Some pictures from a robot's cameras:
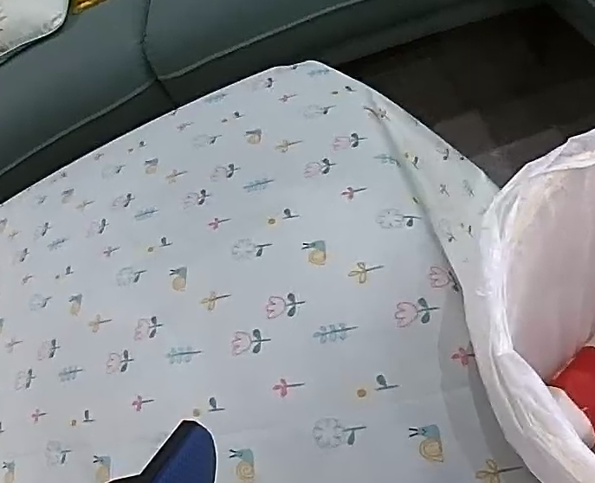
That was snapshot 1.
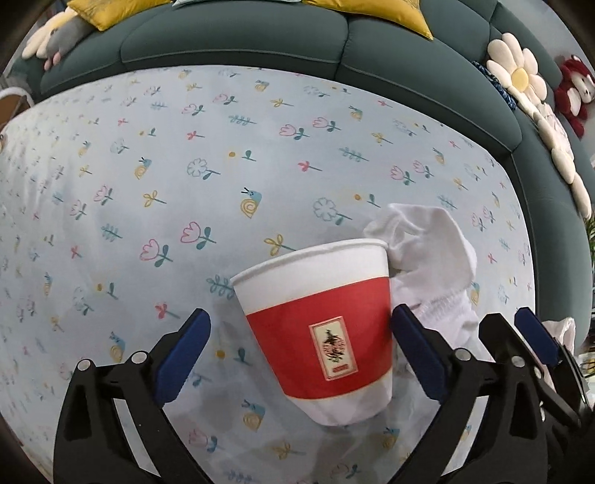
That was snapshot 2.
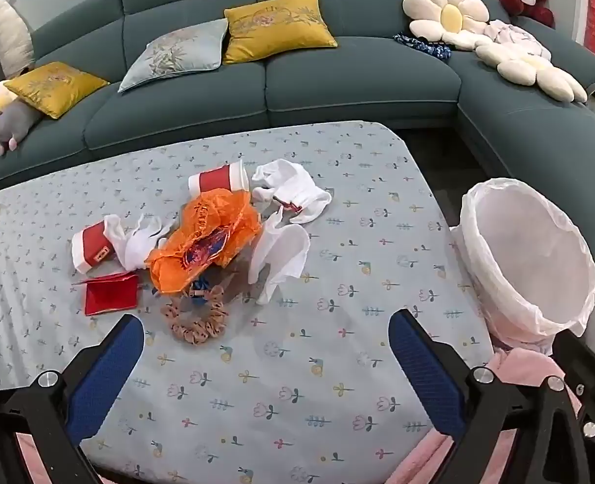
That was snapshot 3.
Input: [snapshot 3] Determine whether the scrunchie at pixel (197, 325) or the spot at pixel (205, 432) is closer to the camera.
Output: The spot at pixel (205, 432)
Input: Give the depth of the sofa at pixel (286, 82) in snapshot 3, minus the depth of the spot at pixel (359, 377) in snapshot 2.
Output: 30.0in
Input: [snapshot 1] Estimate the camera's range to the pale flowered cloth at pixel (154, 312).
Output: About 13.5in
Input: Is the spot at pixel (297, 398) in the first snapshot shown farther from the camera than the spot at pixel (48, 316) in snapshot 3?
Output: No
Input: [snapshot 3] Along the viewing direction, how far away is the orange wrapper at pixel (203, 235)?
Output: About 13.3in
